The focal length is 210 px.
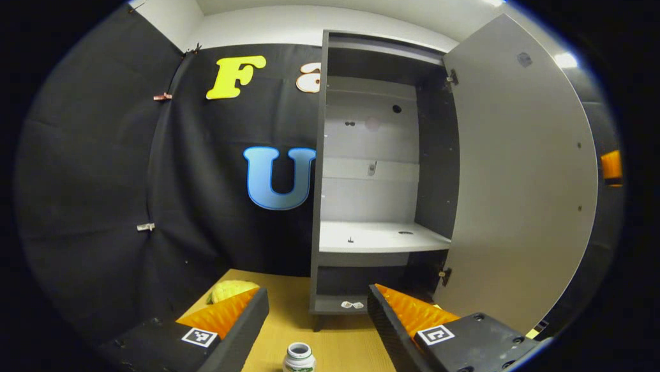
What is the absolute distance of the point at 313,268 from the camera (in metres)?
0.403

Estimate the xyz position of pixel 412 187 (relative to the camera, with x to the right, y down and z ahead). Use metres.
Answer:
(0.297, 0.005, 0.699)

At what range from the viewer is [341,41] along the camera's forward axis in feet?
1.359

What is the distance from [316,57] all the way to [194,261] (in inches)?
51.97

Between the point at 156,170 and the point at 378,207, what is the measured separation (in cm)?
95.6

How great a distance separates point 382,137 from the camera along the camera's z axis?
68.7cm

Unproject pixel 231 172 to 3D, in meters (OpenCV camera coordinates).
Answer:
(-0.411, -0.065, 0.783)

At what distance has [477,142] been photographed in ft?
1.195

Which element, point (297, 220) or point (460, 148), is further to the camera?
point (297, 220)

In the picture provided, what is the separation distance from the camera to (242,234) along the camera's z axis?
2.599 feet

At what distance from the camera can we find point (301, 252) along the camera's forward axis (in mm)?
826

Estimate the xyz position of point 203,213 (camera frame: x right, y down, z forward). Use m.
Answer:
(-0.549, 0.131, 0.764)

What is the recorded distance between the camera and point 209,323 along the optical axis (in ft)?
0.240

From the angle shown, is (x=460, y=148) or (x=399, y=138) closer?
(x=460, y=148)

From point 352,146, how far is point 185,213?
786mm

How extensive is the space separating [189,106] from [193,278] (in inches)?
37.85

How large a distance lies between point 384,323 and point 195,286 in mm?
1082

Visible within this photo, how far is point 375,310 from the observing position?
0.115 m

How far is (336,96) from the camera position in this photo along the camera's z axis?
67.4 cm

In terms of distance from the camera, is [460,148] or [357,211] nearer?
[460,148]

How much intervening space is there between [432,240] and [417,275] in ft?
0.673
